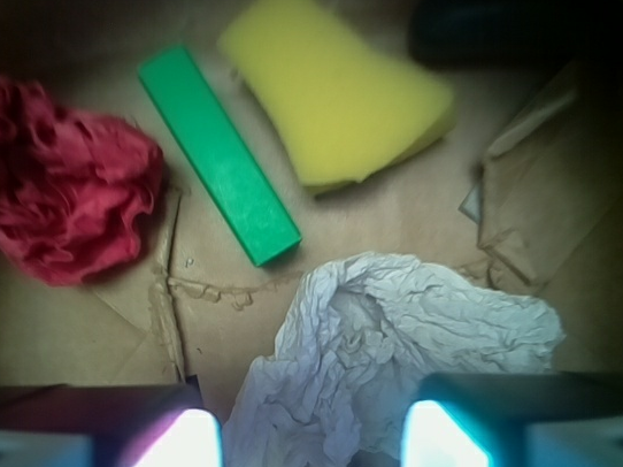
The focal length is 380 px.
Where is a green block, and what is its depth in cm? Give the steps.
Location: (217, 153)
Opposite edges: (157, 55), (280, 254)
Size in pixels = √((280 - 157)² + (254 - 55)²) = 234 px
Actual size ≈ 6.3 cm
Depth = focal length · actual size / size in pixels = 380 · 6.3 / 234 = 10.2 cm
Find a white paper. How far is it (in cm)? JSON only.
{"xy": [378, 385], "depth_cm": 10.6}
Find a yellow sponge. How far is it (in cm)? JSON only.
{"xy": [332, 98], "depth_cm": 9.8}
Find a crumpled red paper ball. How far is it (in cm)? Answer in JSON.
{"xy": [51, 178], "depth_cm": 9.7}
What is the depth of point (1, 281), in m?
0.130
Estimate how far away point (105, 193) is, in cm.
10.1
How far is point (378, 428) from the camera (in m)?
0.107
